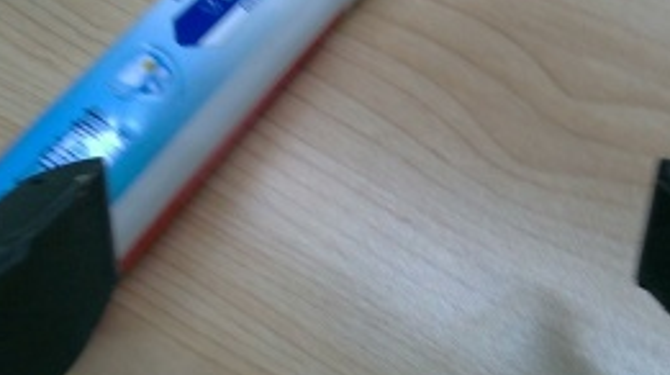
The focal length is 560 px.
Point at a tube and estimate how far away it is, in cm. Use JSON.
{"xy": [255, 6], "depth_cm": 14.2}
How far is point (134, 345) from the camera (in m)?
0.132
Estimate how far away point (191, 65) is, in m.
0.132
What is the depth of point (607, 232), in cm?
13.2
